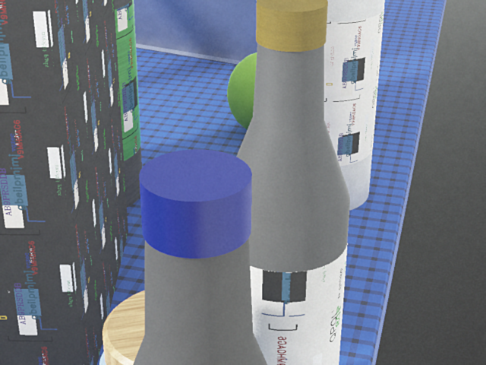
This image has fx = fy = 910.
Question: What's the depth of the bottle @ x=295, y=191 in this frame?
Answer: 15.6 inches

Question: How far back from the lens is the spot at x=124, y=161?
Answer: 26.5 inches

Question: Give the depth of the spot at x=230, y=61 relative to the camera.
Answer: 37.7 inches

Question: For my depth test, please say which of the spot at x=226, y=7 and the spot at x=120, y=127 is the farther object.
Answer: The spot at x=226, y=7

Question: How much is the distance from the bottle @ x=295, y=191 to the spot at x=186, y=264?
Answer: 6.4 inches

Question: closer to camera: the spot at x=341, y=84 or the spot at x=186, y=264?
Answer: The spot at x=186, y=264

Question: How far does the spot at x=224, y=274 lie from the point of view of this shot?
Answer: 9.5 inches

